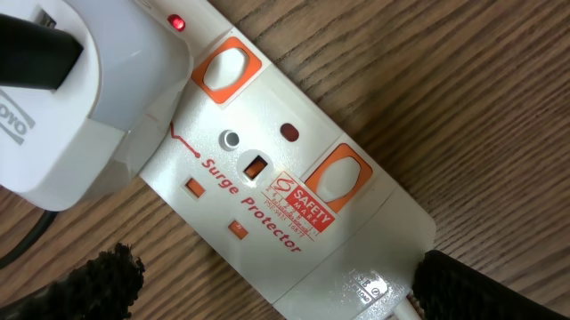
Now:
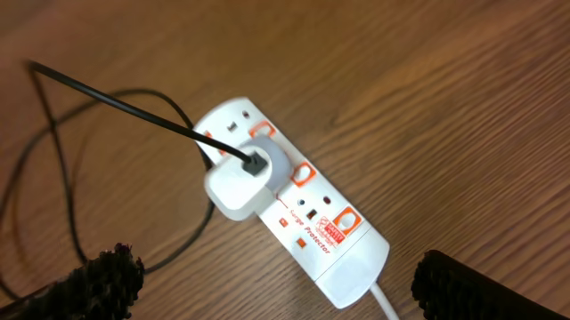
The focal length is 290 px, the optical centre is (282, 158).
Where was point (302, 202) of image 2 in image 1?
[233, 139]
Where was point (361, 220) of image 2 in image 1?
[371, 174]
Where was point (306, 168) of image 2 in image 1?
[236, 54]
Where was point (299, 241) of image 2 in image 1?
[233, 227]
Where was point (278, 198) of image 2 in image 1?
[175, 134]
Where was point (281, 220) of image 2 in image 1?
[190, 184]
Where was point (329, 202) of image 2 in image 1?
[294, 136]
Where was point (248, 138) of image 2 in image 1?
out of view
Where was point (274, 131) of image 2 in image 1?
out of view
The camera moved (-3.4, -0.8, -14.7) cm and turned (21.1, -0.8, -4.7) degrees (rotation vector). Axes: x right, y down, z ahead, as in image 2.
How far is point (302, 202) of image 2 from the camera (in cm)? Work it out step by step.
Match in image 1: (233, 139)
Lens distortion: small
Without the rotation = (233, 139) rotated by (-21.1, 0.8, 4.7) degrees = (232, 244)
Disparity in x = 232 - 302 = -70 px
Pixels from centre = 232 - 282 = -50 px
Depth = (focal length * move right - pixels from centre * move ahead) / disparity = (290 * (-3.4) - (-50) * (-14.7)) / (-70) = (-986 - 735) / (-70) = -1721 / (-70) = 24.6 cm
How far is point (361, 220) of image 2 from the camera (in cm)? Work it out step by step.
Match in image 1: (371, 174)
Lens distortion: small
Without the rotation = (371, 174) rotated by (-21.1, 0.8, 4.7) degrees = (378, 298)
Disparity in y = 298 - 220 = 78 px
Pixels from centre = 298 - 158 = 140 px
Depth = (focal length * move down - pixels from centre * move ahead) / disparity = (290 * (-0.8) - 140 * (-14.7)) / 78 = (-232 - (-2058)) / 78 = 1826 / 78 = 23.4 cm
